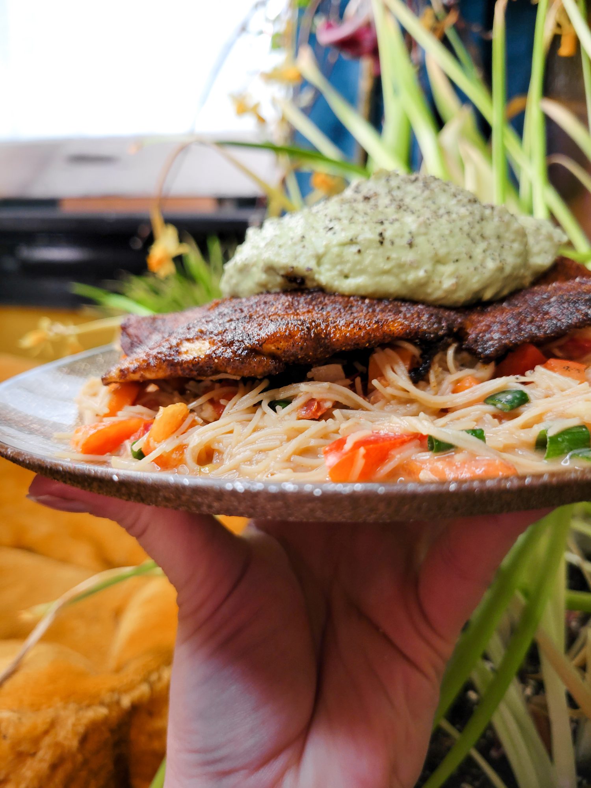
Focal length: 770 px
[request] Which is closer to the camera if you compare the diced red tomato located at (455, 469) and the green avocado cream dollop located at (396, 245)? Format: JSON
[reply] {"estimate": "diced red tomato"}
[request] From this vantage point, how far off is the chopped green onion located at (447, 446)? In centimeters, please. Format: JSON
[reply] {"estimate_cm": 18.4}
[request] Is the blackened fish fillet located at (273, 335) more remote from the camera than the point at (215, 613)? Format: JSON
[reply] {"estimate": false}
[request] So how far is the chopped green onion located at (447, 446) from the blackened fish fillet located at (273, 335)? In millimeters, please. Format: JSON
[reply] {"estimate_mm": 56}
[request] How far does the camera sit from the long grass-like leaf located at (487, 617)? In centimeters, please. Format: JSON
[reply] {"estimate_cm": 26.4}
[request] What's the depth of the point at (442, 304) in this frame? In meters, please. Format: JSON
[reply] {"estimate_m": 0.228}
